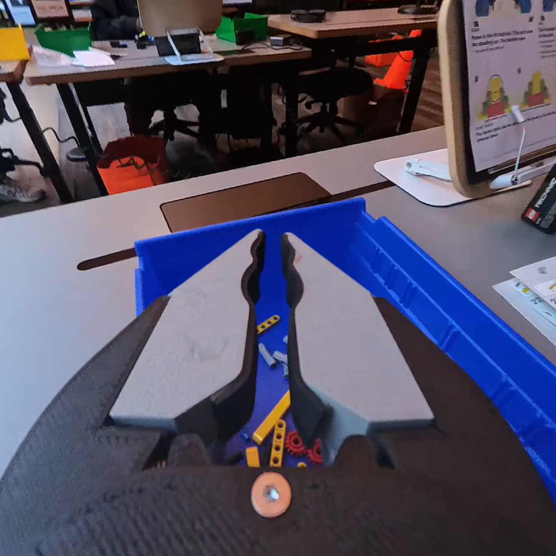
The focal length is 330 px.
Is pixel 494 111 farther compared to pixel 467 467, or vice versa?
pixel 494 111

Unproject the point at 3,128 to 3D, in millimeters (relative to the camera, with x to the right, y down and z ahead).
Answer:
(-2226, -1219, 2594)

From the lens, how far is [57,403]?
0.067m

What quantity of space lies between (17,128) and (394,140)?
3.191 metres

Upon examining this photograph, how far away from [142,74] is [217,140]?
3.971 feet

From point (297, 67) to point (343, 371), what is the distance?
84.19 inches

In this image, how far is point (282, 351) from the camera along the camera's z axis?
1.017 ft

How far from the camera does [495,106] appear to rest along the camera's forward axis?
395 millimetres

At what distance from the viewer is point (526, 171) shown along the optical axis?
41.5cm

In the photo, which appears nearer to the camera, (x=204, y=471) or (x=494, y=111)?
(x=204, y=471)

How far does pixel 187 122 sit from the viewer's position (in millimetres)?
2361

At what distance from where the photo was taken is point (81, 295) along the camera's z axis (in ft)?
1.185

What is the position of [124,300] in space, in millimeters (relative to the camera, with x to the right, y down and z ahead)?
(-167, 23, 357)

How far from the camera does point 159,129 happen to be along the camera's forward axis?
2.418 meters

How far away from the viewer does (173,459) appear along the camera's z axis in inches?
2.31

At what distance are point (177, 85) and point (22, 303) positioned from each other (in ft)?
4.678

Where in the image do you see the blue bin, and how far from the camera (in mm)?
(434,297), 251 mm
